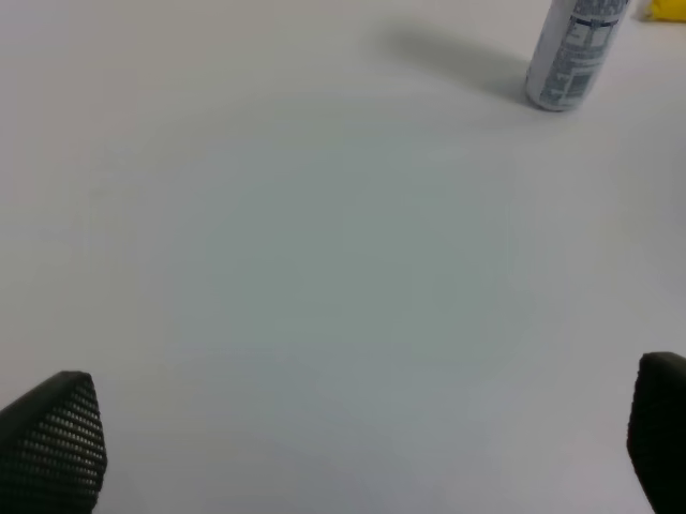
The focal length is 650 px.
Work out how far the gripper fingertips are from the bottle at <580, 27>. Approx. 397mm.
